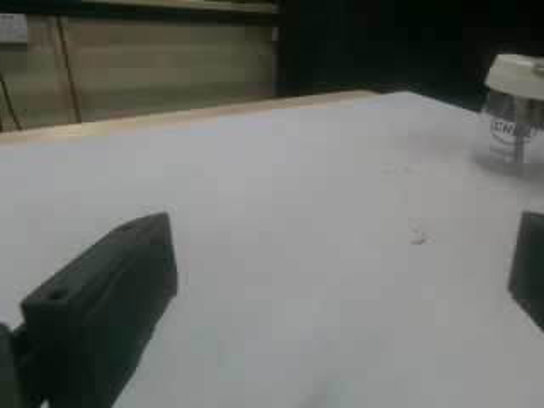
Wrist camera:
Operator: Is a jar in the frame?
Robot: yep
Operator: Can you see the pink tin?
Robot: nope
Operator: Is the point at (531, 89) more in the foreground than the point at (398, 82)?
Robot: yep
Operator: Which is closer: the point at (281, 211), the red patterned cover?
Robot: I can't spot any red patterned cover.
